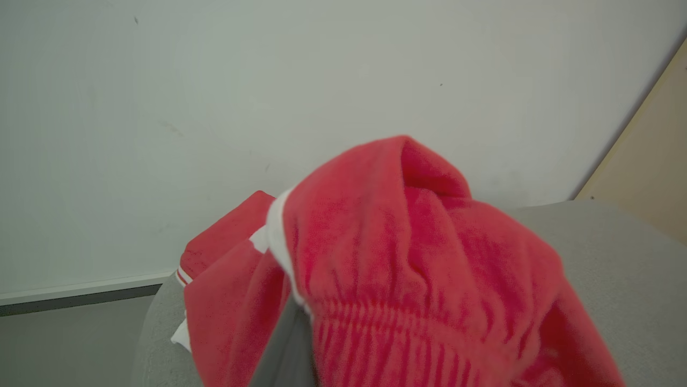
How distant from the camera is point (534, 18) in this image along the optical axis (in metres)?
0.49

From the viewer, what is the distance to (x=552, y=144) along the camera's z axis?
2.267ft

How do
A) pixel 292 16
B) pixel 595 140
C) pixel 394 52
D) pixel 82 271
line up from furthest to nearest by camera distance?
pixel 595 140, pixel 82 271, pixel 394 52, pixel 292 16

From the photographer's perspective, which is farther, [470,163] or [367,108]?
[470,163]

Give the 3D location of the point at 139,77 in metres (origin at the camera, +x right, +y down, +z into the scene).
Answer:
(-0.313, -0.210, 0.391)

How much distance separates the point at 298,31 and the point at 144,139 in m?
0.32

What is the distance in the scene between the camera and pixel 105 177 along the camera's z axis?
0.46m

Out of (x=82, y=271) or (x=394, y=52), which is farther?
(x=82, y=271)

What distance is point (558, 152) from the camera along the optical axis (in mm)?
714

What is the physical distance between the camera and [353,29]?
0.43 meters

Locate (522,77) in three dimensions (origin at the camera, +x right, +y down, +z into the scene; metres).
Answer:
(0.395, -0.300, 0.559)

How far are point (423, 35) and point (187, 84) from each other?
413 mm

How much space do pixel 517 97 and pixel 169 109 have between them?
2.322ft

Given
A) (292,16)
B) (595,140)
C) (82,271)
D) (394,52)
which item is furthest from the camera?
(595,140)

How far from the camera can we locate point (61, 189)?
44.4 cm

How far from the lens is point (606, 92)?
2.071 ft

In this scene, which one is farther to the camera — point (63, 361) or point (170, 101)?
point (63, 361)

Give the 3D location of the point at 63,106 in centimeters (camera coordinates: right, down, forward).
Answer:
(-43.3, -16.6, 38.1)

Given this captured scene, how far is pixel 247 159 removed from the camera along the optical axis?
508mm

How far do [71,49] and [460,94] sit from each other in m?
0.66

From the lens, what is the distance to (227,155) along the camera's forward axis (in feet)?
1.62

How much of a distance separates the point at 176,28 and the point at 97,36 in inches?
4.28

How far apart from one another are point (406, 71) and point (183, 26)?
37.3cm
